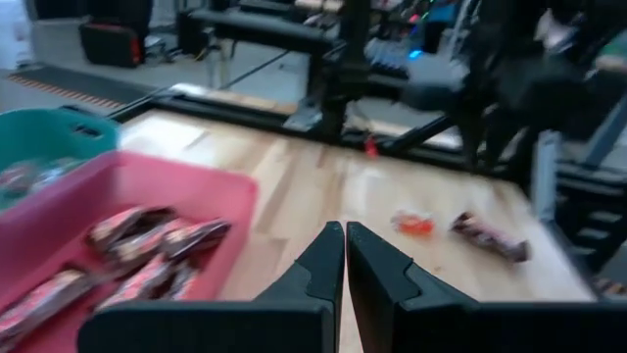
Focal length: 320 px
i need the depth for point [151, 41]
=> Somewhere near 439.8 cm.
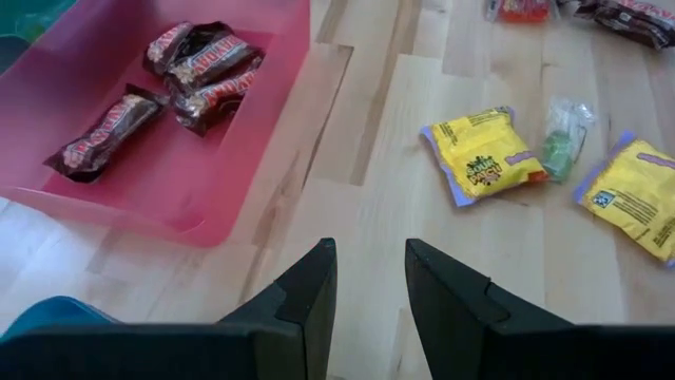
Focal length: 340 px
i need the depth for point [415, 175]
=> Somewhere near 26.4 cm.
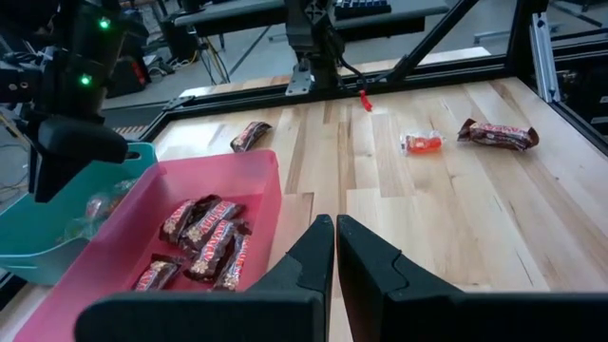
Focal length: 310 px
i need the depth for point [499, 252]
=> Somewhere near 30.1 cm.
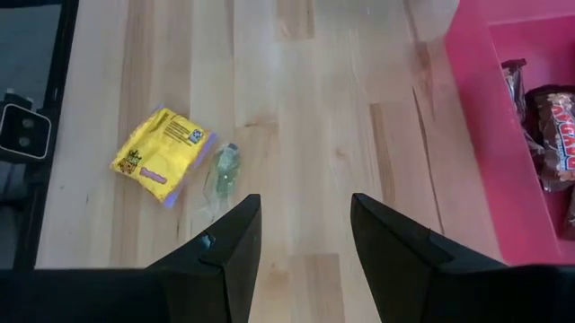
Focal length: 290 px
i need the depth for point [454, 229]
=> Somewhere near 24.6 cm.
